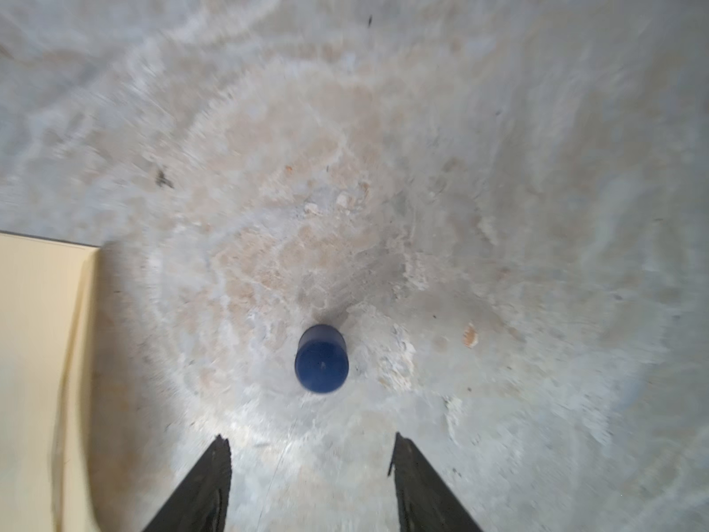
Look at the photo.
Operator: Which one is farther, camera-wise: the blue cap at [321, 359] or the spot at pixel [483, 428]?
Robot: That would be the spot at pixel [483, 428].
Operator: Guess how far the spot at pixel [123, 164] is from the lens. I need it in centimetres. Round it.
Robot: About 14 cm from the camera.
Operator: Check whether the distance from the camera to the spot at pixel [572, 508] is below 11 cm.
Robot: No.
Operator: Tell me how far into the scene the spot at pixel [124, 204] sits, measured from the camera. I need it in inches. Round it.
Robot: Depth: 6 in.
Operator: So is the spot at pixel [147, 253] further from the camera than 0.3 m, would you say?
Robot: No.
